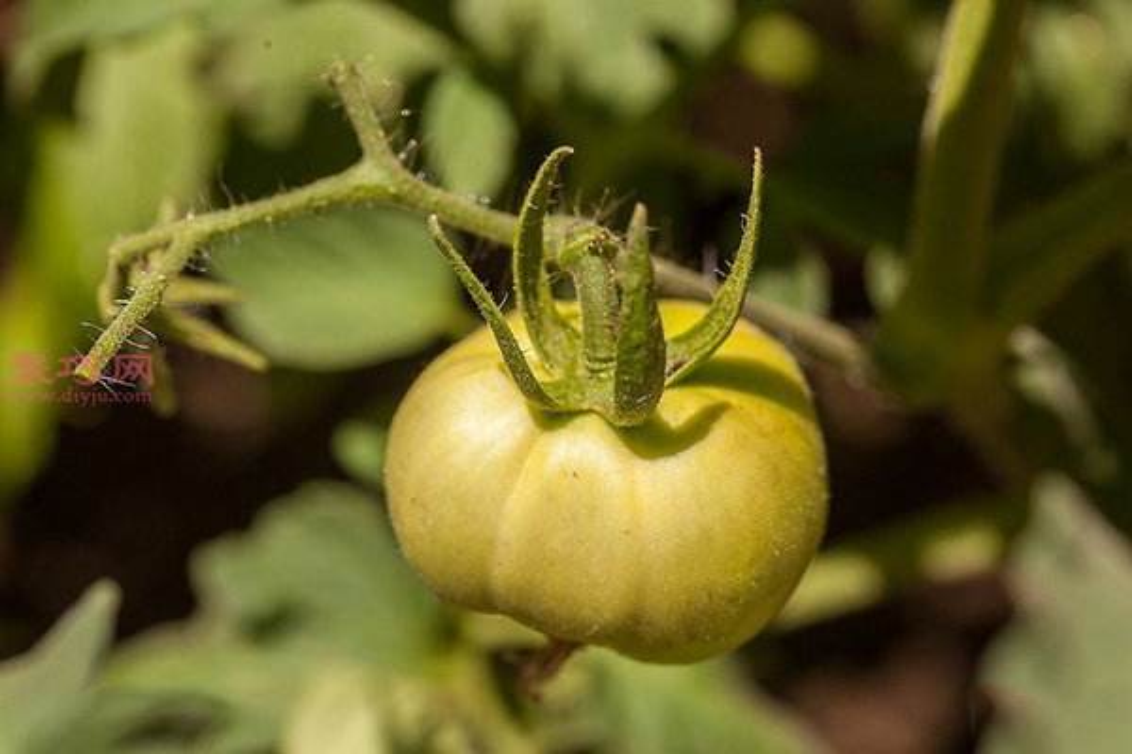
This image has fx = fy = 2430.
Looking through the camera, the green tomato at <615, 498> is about 31.5cm away.
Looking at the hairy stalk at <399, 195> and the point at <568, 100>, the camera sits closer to the hairy stalk at <399, 195>.
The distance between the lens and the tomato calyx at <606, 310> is 31.4cm.
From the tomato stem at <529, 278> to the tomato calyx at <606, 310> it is 1.1cm.
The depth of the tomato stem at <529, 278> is 31.7cm.
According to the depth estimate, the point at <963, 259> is 41.0cm from the camera.
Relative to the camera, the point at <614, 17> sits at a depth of 44.3cm.
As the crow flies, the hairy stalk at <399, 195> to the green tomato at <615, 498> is 5.5cm.
